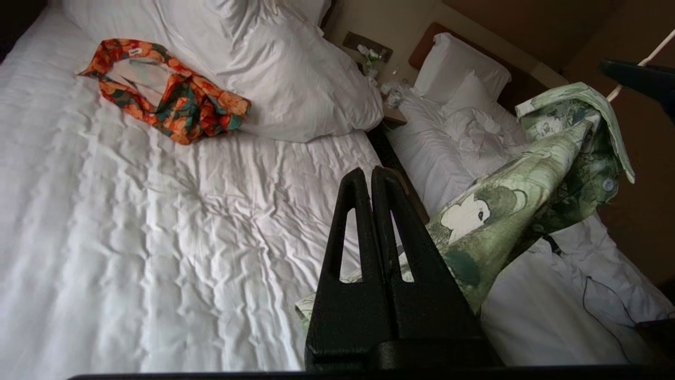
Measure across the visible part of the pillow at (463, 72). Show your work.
Physical span: about 40.2 cm
Endpoints: (446, 101), (477, 51)
Apparent span = sqrt((477 - 446)^2 + (101 - 51)^2) = 59 px
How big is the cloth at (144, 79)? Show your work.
Physical span: about 42.4 cm
Endpoints: (97, 49), (227, 131)
Apparent span = sqrt((227 - 97)^2 + (131 - 49)^2) = 154 px
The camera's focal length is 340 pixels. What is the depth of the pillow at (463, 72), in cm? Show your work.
Depth = focal length * physical span / apparent span = 340 * 40.2 / 59 = 231.7 cm
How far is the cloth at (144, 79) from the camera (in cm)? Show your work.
Depth = focal length * physical span / apparent span = 340 * 42.4 / 154 = 93.6 cm
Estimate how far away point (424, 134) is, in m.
1.933
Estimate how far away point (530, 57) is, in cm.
265.0
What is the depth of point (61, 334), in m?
0.515
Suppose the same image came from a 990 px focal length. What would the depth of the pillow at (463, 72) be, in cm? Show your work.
Depth = focal length * physical span / apparent span = 990 * 40.2 / 59 = 674.5 cm
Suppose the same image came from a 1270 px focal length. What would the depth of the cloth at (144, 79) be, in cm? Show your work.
Depth = focal length * physical span / apparent span = 1270 * 42.4 / 154 = 349.7 cm
